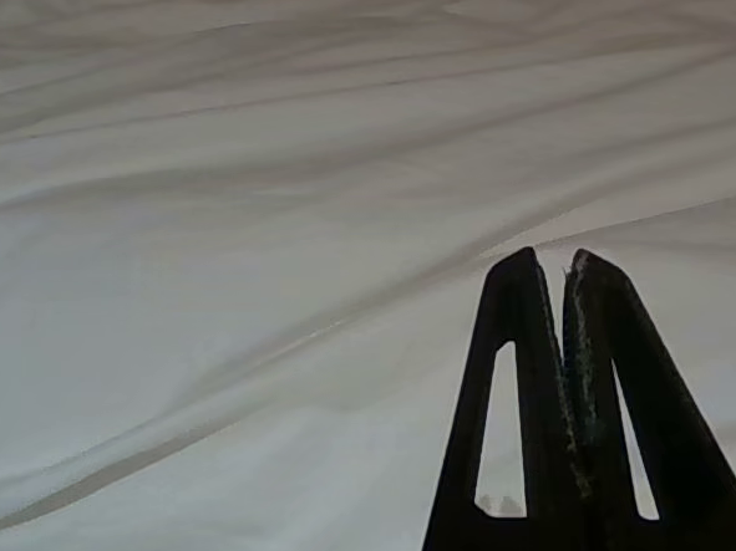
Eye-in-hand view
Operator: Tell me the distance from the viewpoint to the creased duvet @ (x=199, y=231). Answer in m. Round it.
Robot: I'd estimate 0.40 m.
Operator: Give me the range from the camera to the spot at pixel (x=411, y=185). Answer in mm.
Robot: 408 mm or so.
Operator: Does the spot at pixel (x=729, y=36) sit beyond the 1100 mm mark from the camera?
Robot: No.
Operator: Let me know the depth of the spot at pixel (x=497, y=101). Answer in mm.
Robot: Its depth is about 469 mm.
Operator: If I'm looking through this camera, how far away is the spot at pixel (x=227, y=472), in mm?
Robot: Roughly 360 mm.
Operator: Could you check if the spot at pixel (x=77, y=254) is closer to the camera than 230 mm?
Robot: No.
